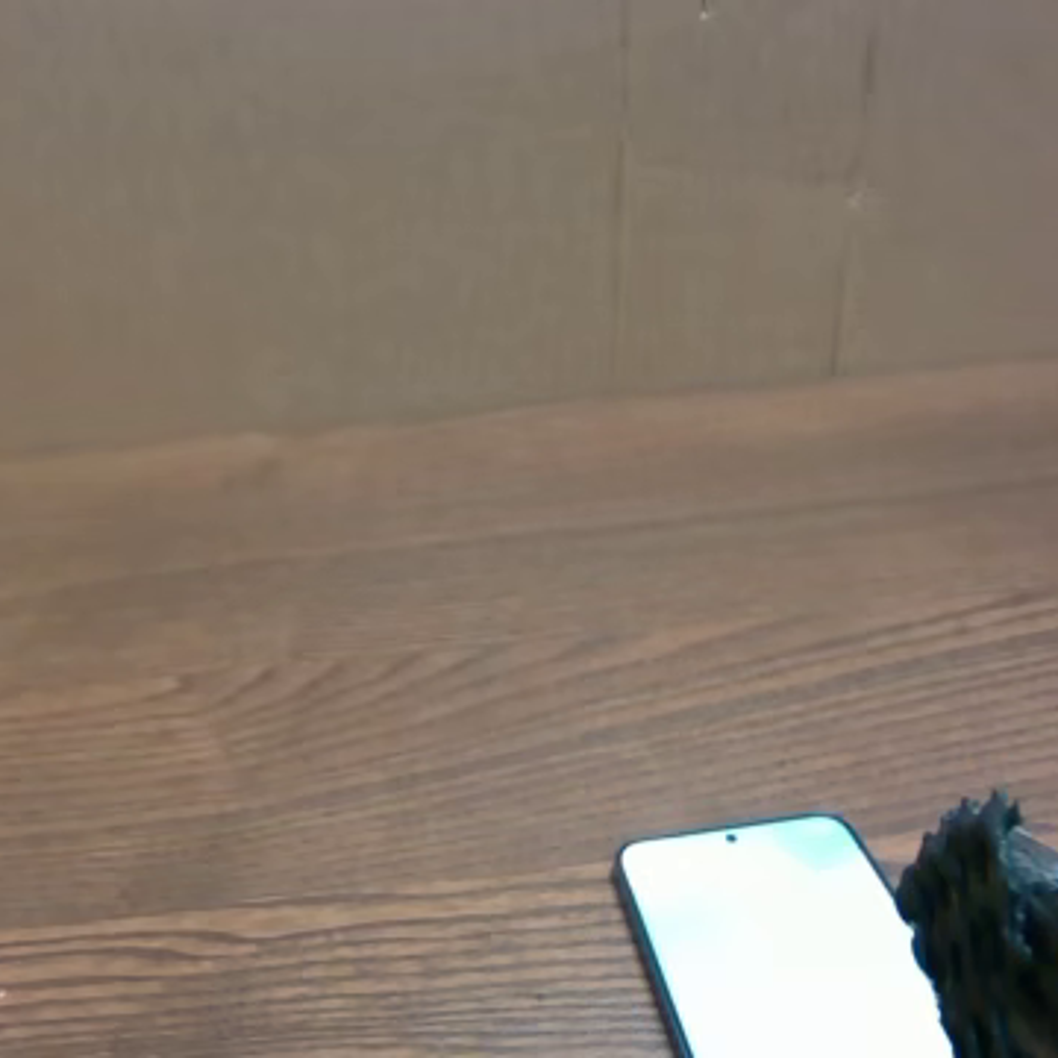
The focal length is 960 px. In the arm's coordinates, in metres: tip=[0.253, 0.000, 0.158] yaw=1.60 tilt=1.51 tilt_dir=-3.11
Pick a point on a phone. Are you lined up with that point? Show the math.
Phone: at (771, 930)
Where the gripper would land, going straight down: below the image
Offset right in the image ≈ 0.096 m
Offset up in the image ≈ 0.112 m
Image right, in the arm's axes = (cos(yaw), sin(yaw)) = (cos(1.60), sin(1.60)) = (-0.029, 1.000)
Image up, in the arm's axes = (-sin(yaw), cos(yaw)) = (-1.000, -0.029)
Move = offset right · image right + offset up · image up = 0.096 · (-0.029, 1.000) + 0.112 · (-1.000, -0.029) = (-0.115, 0.093) m
Goal = tip + move = (0.253, 0.000) + (-0.115, 0.093) = (0.138, 0.093) m
Distance to move = √((-0.115)² + 0.093²) = 0.148 m
Lined up (within 0.02 m)? 0.148 ≥ 0.02, so no
